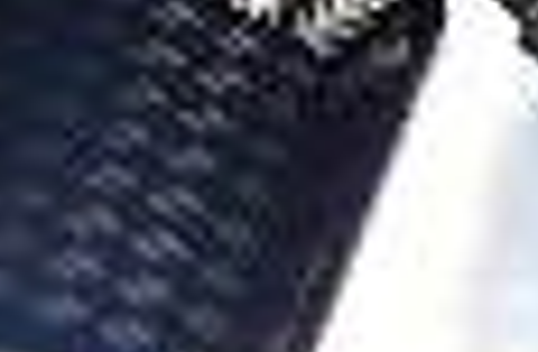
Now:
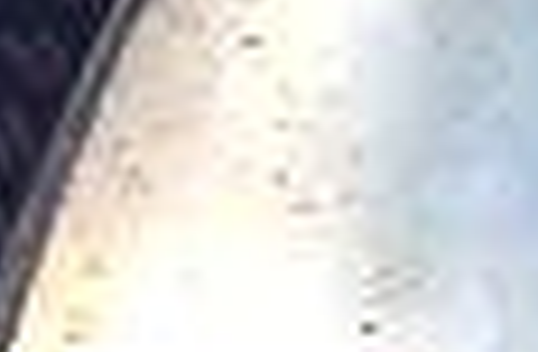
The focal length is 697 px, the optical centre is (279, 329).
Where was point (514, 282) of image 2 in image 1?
out of view
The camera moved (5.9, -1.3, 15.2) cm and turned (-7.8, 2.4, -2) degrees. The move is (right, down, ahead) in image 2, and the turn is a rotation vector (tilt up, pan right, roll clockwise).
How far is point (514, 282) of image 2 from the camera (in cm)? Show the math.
In image 1: out of view, so can't triangulate
Estimated depth ≈ 33.1 cm
